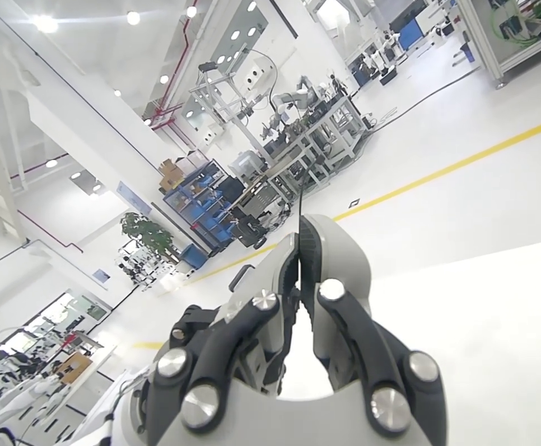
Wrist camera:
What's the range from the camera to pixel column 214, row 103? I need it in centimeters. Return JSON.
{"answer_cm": 443}
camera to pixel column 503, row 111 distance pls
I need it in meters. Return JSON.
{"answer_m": 1.85}
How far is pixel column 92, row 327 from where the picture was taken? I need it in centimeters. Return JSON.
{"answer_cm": 595}
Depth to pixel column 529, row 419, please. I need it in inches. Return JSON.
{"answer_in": 8}
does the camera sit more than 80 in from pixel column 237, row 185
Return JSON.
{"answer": true}
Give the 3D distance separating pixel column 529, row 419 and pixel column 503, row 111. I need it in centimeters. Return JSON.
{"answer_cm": 259}
